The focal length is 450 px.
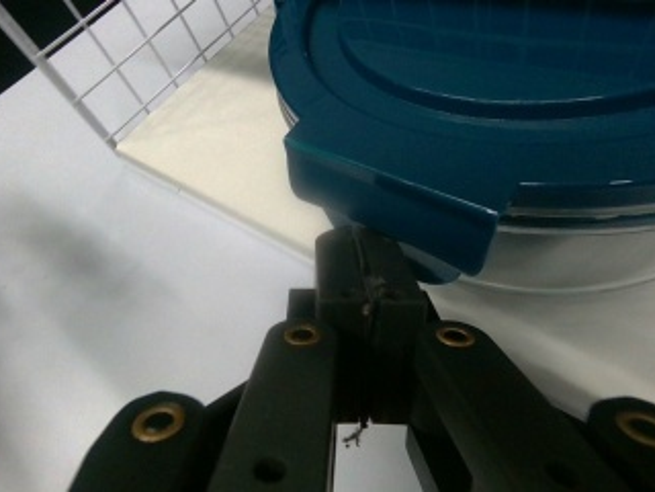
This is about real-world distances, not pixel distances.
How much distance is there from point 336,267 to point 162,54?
0.300 metres

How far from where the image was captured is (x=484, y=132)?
77 millimetres

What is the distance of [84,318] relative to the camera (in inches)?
7.66

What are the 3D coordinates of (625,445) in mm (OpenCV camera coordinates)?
(37, 25, 56)

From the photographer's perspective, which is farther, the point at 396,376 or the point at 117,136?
the point at 117,136

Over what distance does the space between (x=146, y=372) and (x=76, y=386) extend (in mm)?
32

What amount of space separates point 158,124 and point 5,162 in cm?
13.7

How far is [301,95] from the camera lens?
0.355ft

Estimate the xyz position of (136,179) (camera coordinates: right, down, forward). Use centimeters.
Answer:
(-10.8, -3.7, 24.5)

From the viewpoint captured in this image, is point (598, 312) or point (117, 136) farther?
point (117, 136)

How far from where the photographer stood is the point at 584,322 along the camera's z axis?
127mm

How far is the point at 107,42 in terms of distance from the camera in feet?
1.187

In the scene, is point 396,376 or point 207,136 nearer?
point 396,376

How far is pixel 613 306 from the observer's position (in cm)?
12.7

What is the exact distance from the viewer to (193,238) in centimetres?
20.6

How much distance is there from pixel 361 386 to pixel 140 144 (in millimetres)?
208

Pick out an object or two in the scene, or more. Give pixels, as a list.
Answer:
- blue clip lid [512, 93]

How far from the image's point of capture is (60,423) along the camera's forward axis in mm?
167
